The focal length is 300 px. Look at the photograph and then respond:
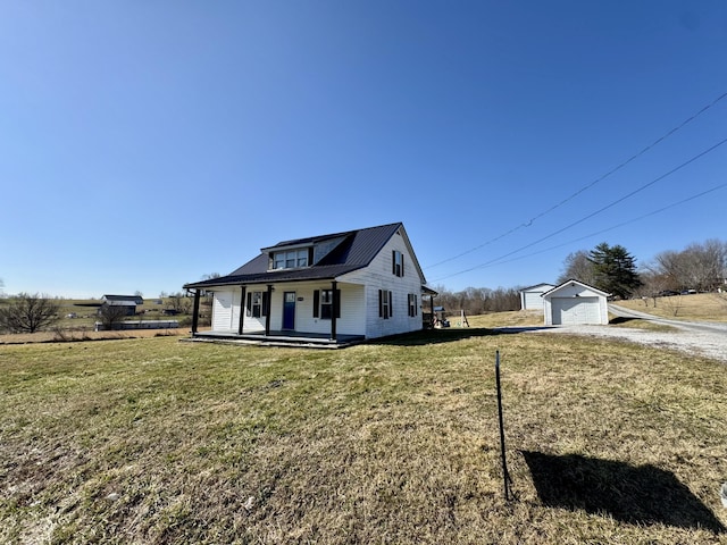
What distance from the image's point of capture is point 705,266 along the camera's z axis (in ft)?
133

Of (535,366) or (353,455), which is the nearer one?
(353,455)

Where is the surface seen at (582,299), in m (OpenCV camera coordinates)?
(15.17, 1.85, 20.58)

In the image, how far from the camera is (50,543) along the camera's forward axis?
2316 mm

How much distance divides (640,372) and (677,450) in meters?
3.58

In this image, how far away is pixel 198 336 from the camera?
575 inches

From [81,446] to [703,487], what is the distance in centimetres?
677

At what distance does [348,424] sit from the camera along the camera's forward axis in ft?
13.5

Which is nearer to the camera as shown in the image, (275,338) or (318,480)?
(318,480)

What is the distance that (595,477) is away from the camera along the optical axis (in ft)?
9.36

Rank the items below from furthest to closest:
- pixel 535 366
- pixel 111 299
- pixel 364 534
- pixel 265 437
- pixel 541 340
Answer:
pixel 111 299 → pixel 541 340 → pixel 535 366 → pixel 265 437 → pixel 364 534

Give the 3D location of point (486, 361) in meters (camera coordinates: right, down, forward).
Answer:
(3.06, 2.22, 7.37)

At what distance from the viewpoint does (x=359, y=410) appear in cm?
458

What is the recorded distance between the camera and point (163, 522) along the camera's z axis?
2498 millimetres

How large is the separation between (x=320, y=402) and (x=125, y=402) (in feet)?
11.5

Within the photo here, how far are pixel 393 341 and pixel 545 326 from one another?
13.5 metres

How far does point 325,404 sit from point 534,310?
34447mm

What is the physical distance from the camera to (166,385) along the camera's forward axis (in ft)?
20.4

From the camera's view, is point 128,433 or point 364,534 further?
point 128,433

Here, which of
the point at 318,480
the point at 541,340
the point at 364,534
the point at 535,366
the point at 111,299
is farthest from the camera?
the point at 111,299

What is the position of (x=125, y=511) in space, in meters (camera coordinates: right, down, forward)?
(-2.12, 2.13, 2.64)

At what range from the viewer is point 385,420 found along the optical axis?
4.18 m

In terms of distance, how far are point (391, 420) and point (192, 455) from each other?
249 cm
